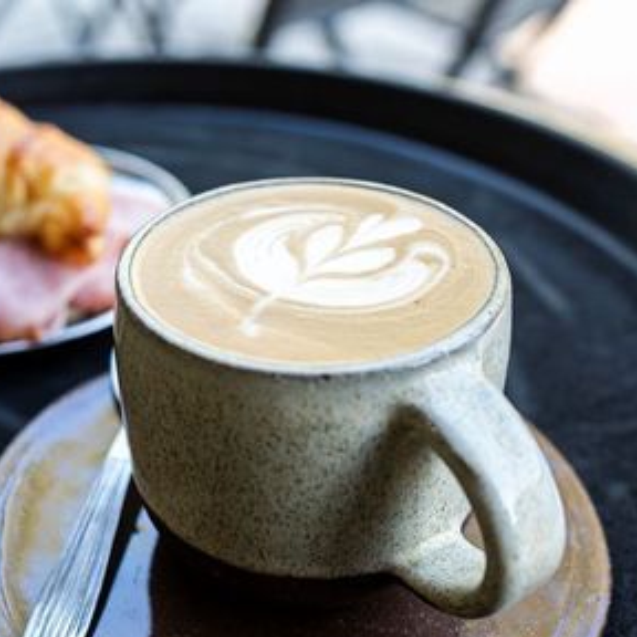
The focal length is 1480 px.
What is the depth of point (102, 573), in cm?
37.0
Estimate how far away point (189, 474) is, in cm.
33.8
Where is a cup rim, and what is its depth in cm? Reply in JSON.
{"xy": [308, 368], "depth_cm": 31.9}
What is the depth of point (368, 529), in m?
0.335
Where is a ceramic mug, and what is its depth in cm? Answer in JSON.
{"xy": [346, 454], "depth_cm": 32.4}
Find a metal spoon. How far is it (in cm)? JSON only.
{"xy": [78, 569], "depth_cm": 37.0}
